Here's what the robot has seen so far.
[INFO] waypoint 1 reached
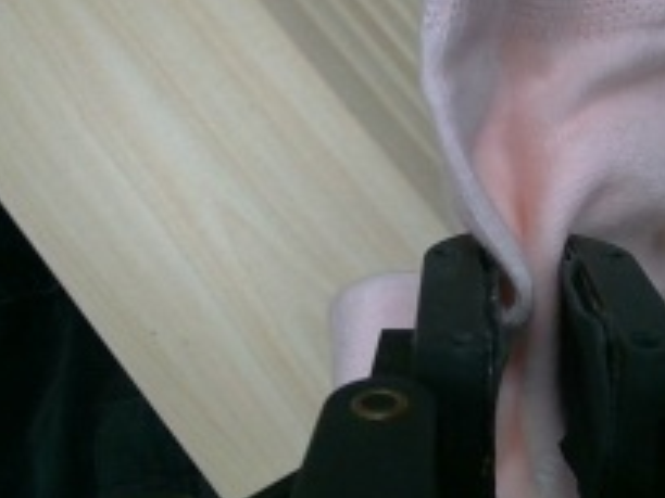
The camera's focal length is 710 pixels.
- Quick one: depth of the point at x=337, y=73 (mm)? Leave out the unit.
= 252
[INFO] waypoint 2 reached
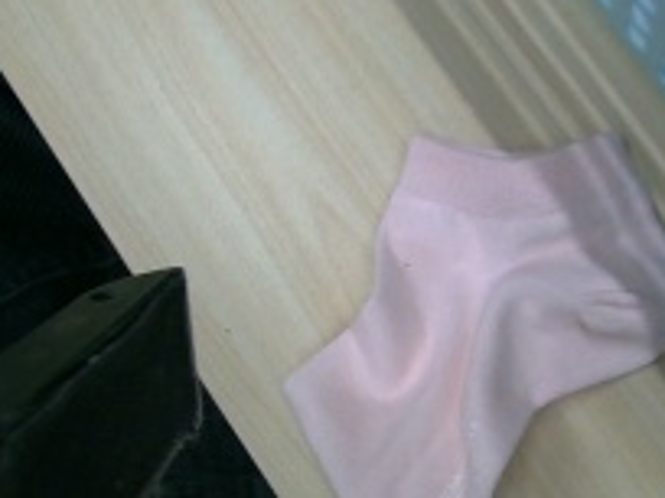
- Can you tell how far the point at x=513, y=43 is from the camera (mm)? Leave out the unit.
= 209
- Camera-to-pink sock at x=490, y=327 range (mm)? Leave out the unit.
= 207
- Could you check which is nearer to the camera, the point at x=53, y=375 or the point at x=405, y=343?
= point at x=53, y=375
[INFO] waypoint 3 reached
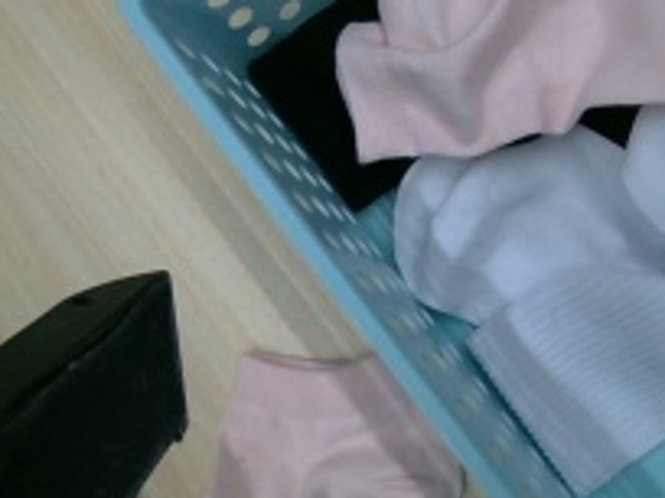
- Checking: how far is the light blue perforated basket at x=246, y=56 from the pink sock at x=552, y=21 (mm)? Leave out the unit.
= 113
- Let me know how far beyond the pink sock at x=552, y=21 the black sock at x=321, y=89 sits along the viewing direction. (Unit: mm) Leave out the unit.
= 45
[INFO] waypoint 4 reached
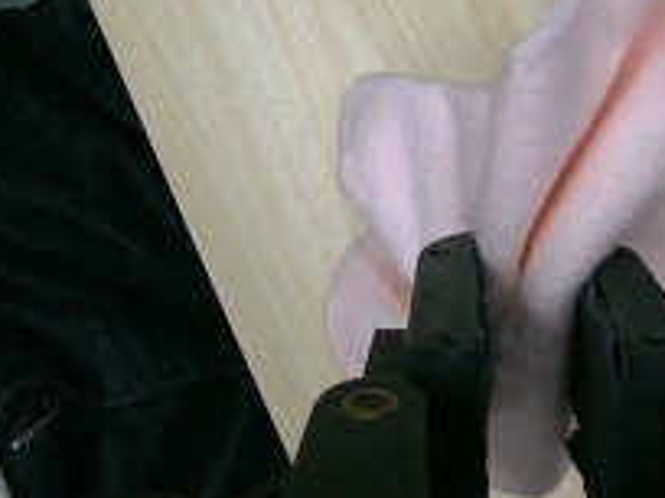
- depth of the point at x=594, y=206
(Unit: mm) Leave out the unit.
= 83
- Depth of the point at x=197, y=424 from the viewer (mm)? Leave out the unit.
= 283
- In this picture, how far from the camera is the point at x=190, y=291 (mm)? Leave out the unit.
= 294
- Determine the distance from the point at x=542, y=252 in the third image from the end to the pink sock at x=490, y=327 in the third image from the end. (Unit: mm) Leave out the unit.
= 27
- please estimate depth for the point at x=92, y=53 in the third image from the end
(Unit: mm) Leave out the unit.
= 253
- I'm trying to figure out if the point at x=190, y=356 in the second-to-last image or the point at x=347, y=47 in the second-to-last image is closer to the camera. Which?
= point at x=347, y=47 in the second-to-last image
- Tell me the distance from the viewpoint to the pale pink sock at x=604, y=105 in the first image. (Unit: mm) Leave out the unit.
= 99
